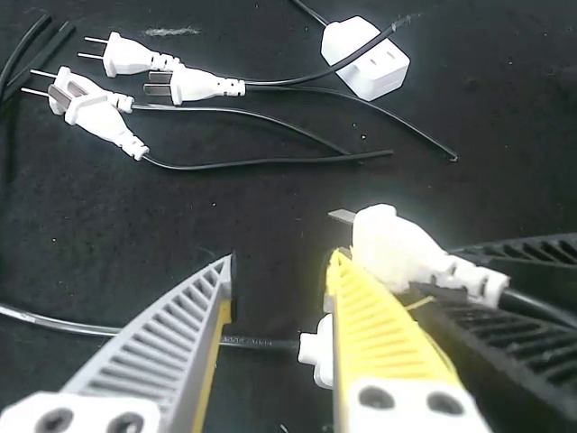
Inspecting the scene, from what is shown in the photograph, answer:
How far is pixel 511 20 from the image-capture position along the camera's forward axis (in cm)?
28.8

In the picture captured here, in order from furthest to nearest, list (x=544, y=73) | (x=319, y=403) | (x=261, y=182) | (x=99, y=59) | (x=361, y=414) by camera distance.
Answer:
1. (x=544, y=73)
2. (x=99, y=59)
3. (x=261, y=182)
4. (x=319, y=403)
5. (x=361, y=414)

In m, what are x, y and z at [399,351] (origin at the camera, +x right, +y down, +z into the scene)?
(0.025, 0.029, 0.083)

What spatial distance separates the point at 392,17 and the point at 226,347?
23.7 cm

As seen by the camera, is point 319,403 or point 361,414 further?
point 319,403

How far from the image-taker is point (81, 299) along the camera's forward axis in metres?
0.175

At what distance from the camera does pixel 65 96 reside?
0.201 metres

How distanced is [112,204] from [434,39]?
225 millimetres

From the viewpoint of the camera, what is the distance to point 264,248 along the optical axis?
19.2 cm

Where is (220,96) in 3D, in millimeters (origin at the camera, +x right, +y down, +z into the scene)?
(-32, -63, 231)

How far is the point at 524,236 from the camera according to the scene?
20.8 centimetres

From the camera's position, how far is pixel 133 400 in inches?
2.74

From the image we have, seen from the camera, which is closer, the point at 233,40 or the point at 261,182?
the point at 261,182

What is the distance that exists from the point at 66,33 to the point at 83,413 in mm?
246

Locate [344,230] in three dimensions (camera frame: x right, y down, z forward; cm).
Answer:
(3.3, 1.0, 20.0)

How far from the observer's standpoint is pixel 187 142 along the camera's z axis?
217 millimetres

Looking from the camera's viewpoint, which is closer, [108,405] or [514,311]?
[108,405]

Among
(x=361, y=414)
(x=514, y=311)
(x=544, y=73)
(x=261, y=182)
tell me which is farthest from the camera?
(x=544, y=73)

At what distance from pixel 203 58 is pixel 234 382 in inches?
7.14

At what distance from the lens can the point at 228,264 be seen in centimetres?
11.1

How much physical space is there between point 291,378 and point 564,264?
111 millimetres

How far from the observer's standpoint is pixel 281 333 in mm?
175

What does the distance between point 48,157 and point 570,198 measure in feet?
0.895
